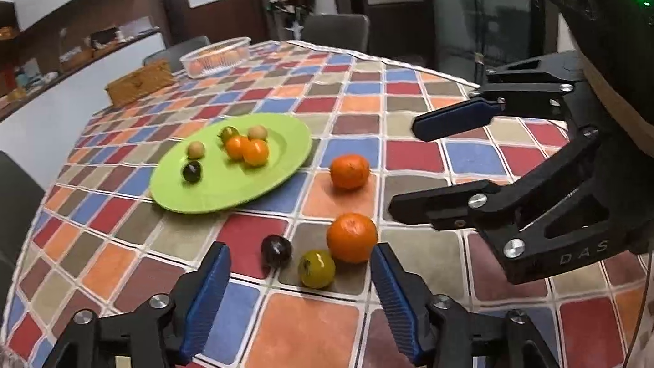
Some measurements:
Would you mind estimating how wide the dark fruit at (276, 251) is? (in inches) 1.0 in
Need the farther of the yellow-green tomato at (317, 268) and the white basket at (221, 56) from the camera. The white basket
